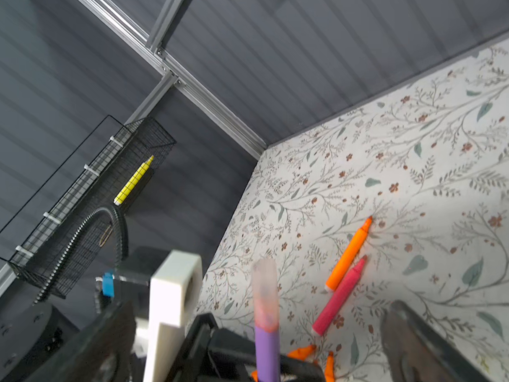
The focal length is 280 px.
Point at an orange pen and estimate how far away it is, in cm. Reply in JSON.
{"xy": [362, 234], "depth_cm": 41.8}
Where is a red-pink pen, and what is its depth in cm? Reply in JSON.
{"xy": [333, 305], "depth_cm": 38.3}
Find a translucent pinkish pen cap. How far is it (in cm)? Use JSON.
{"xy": [269, 317], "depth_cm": 16.4}
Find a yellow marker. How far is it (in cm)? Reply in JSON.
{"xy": [129, 185], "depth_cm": 59.3}
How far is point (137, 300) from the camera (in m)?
0.167
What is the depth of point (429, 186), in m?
0.390
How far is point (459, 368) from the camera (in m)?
0.063
